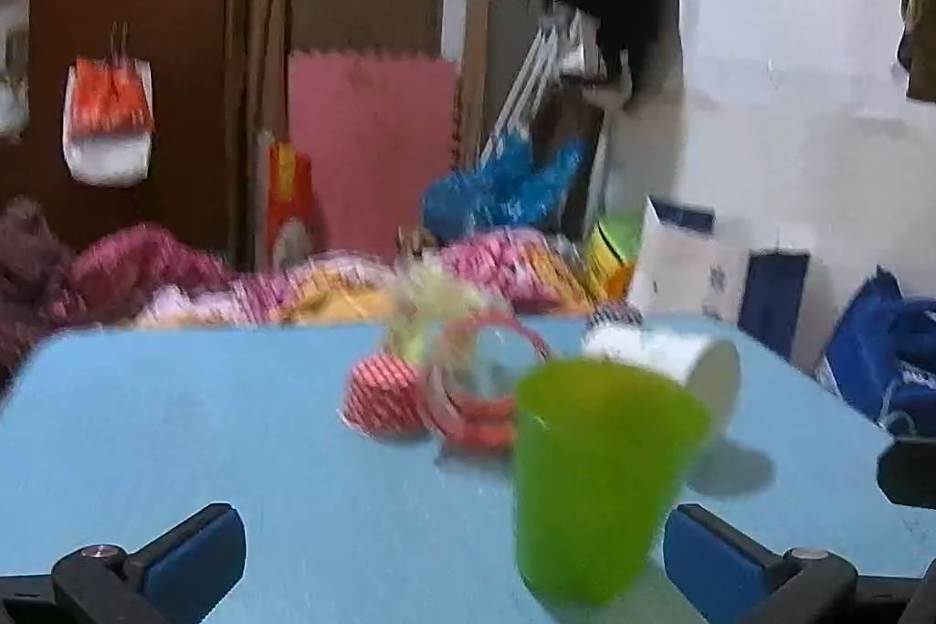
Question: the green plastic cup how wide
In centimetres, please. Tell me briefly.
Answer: Just about 6.3cm.

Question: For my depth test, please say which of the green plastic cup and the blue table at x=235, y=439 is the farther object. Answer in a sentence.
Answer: I think the blue table.

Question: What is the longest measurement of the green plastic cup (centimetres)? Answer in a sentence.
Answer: It comes to about 10.2cm.

